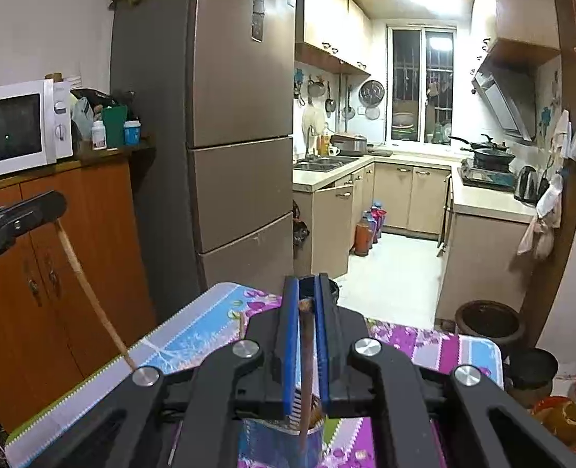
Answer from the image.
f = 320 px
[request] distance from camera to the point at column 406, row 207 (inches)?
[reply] Around 119.8in.
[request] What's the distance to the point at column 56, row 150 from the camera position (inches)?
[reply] It's about 30.1in away.
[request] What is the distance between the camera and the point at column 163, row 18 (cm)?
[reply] Depth: 85.9cm.
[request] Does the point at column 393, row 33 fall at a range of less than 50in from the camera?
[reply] no
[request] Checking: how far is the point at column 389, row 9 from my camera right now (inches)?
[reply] Approximately 99.9in.
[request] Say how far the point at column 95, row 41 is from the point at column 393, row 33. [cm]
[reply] About 312.3cm, straight-line.
